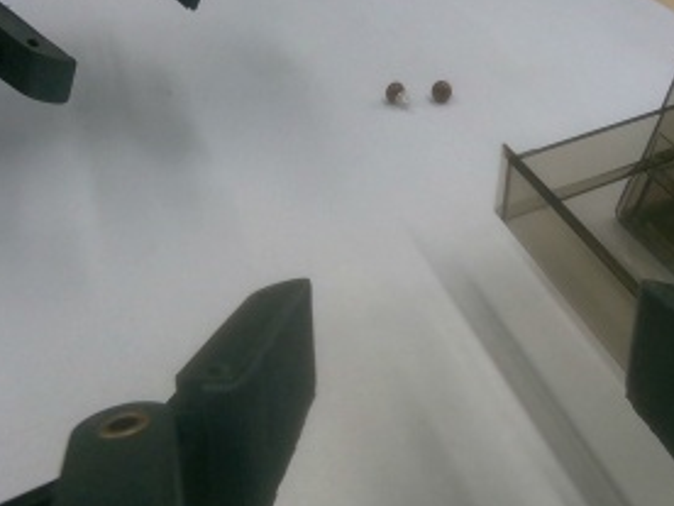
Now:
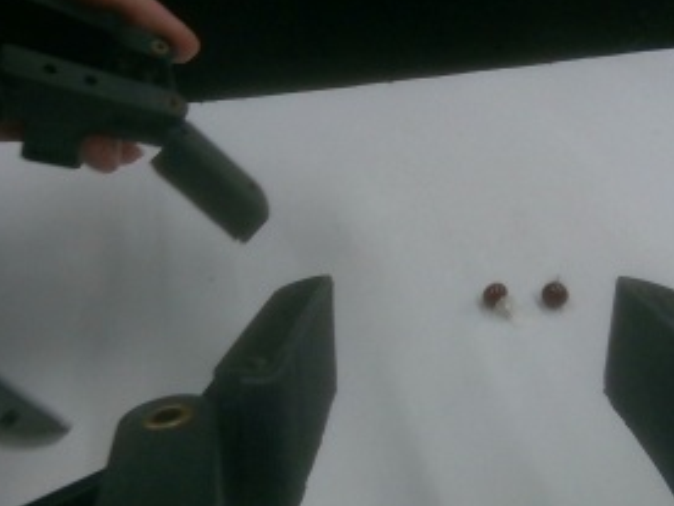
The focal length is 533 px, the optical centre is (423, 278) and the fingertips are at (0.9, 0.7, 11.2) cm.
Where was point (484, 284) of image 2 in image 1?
[386, 83]
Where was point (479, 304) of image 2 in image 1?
[383, 100]
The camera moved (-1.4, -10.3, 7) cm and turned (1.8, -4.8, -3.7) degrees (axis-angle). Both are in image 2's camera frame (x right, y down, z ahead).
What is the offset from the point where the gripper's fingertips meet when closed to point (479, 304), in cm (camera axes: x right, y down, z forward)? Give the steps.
In image 1: (383, 100)
Lens distortion: small
With the camera's turn undone = (383, 100) rotated by (-1.8, 4.8, 3.7) degrees = (439, 118)
Shift in y = 118 - 304 = -186 px
Pixels from centre = 118 - 278 = -160 px
Depth = (focal length · move down - pixels from centre · move ahead) / shift = (533 · (-10.3) - (-160) · 7) / (-186) = (-5489.9 - (-1120)) / (-186) = -4369.9 / (-186) = 23.5 cm
Right of the camera = (x - centre x) · depth / focal length = (479 - 423) · 23.5 / 533 = 2.5 cm
Down from the camera = (y - centre y) · depth / focal length = (304 - 278) · 23.5 / 533 = 1.1 cm
From the fingertips = (right, down, depth) - fingertips = (2.5, 1.1, 23.5) - (0.9, 0.7, 11.2) = (1.6, 0.4, 12.3) cm
Between the fingers? no
